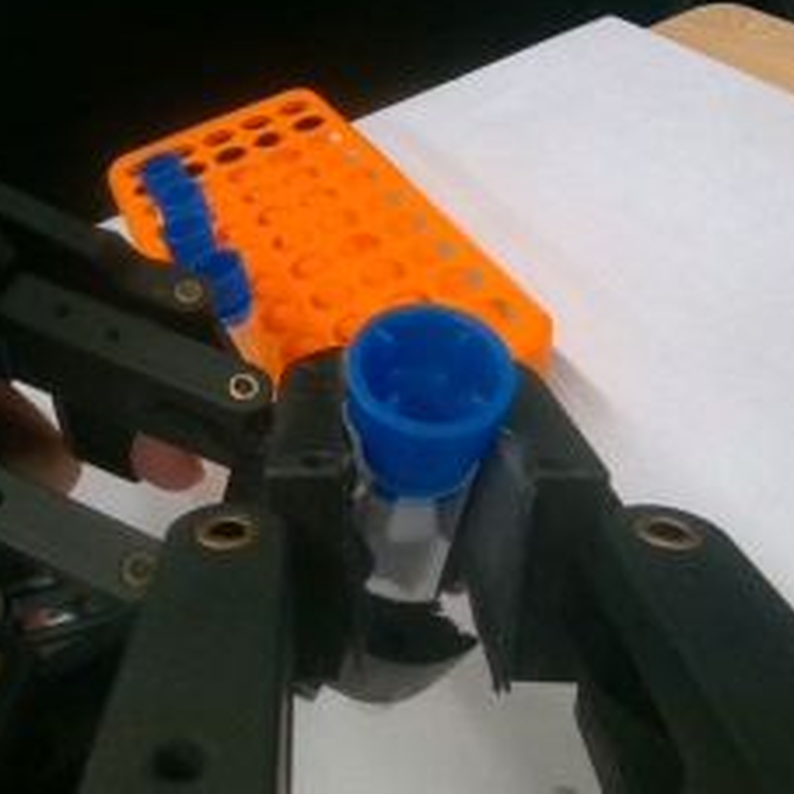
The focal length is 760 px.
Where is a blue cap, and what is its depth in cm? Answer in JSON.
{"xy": [428, 365], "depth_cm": 9.3}
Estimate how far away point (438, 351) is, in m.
0.091
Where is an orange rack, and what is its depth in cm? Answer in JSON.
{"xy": [351, 246], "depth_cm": 32.7}
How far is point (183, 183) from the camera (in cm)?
25.1
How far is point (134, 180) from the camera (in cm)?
39.3
